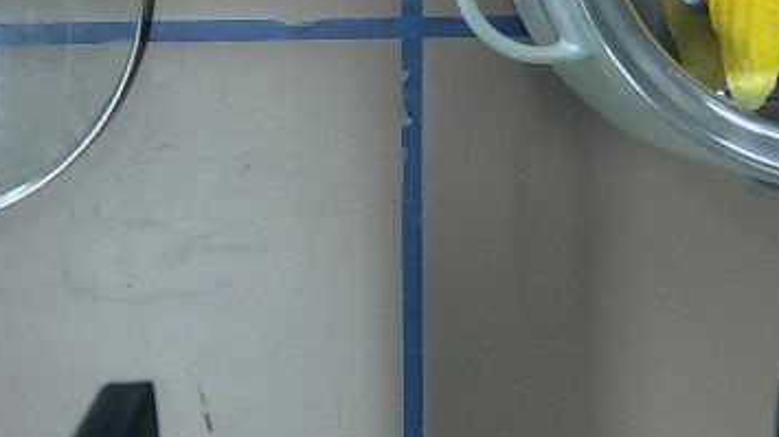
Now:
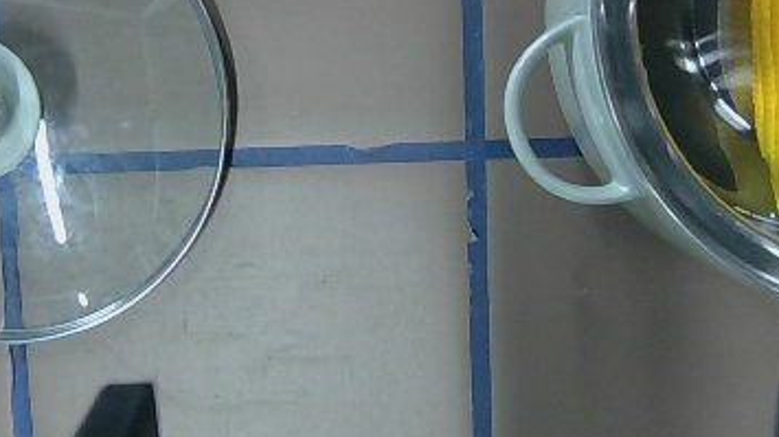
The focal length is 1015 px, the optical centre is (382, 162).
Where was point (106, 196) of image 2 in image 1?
[11, 68]
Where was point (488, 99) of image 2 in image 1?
out of view
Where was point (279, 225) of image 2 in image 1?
[201, 103]
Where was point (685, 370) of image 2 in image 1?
[623, 260]
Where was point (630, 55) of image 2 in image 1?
out of view
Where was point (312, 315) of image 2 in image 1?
[236, 200]
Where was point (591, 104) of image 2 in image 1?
out of view
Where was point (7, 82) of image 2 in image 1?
out of view
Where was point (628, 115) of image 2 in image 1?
out of view
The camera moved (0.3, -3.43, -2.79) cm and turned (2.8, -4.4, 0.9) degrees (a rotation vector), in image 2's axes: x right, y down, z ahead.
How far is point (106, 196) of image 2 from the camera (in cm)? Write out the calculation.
Match in image 1: (11, 68)
Lens distortion: small
With the camera's turn undone = (11, 68) rotated by (-2.8, 4.4, -0.9) degrees = (97, 125)
Parallax in y = 125 − 196 = -71 px
Pixels from centre = 125 − 162 = -37 px
Depth = (focal length × move down − pixels from centre × move ahead) ÷ parallax = (1015 × (-3.43) − (-37) × (-2.79)) ÷ (-71) = (-3481.45 − 103.23) ÷ (-71) = -3584.68 ÷ (-71) = 50.5 cm
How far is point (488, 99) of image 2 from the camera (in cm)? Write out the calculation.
Match in image 1: out of view, so can't triangulate
Estimated depth ≈ 49.8 cm
